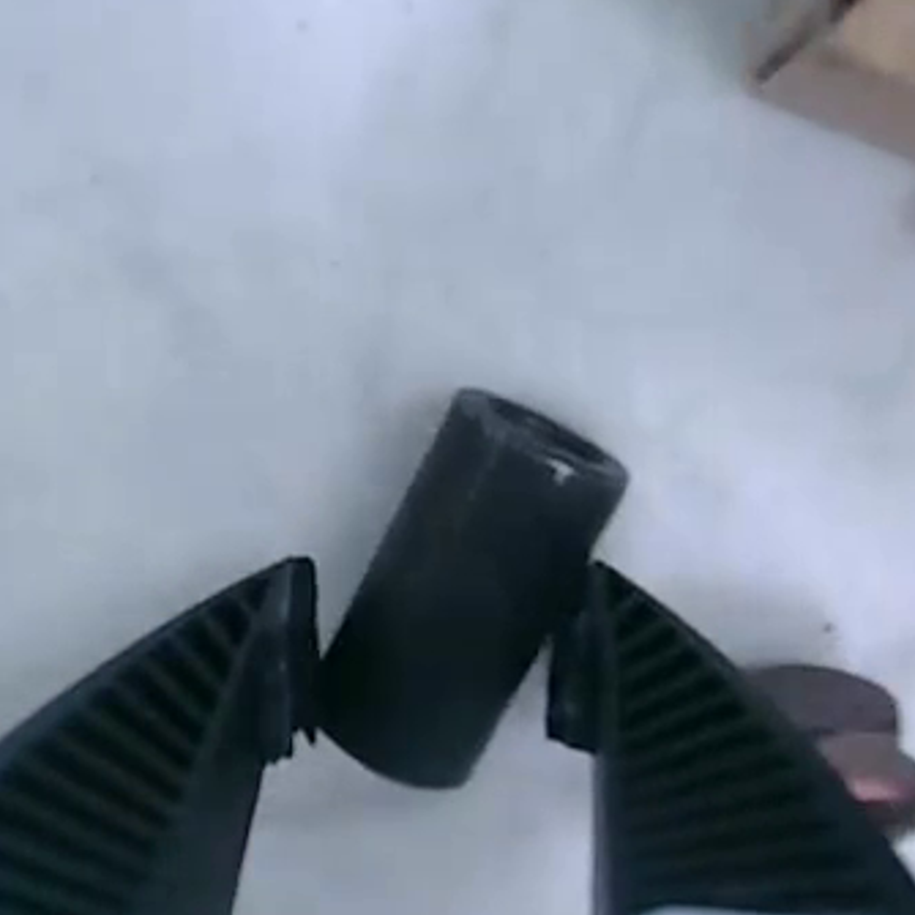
The real-world width of the black sleeve is close to 2 cm.
Judging from the image, the black sleeve is about 4 cm long.
In camera coordinates, the black sleeve has a depth of 12 cm.
